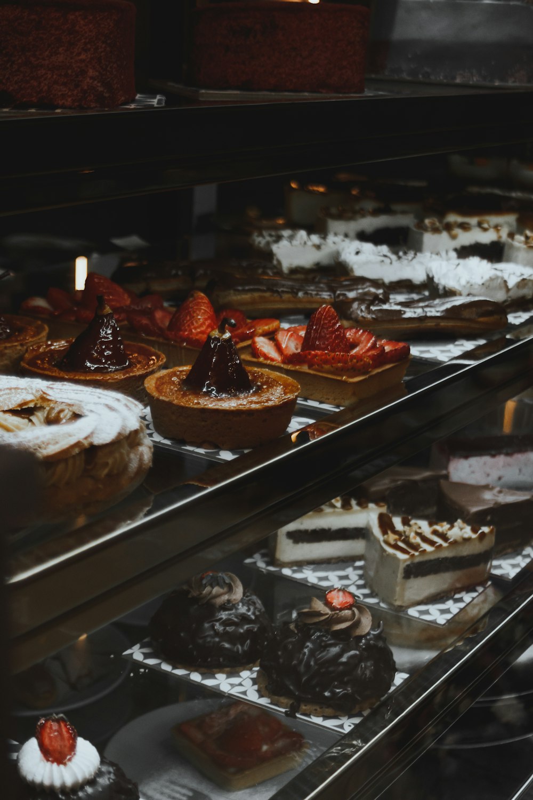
real distance the bakery pastry at (x=424, y=316) to the chocolate dome pastry at (x=328, y=659): 24.2 cm
true width of the chocolate dome pastry at (x=328, y=659): 7.9 cm
nearest to cam (the small tart with strawberry at (x=333, y=358)|the chocolate dome pastry at (x=328, y=659)): The small tart with strawberry
the small tart with strawberry at (x=333, y=358) long side: 8.5 cm
the chocolate pear tart at (x=221, y=398) range from camera: 65.7 cm
the chocolate pear tart at (x=221, y=398)_width: 7.1 cm
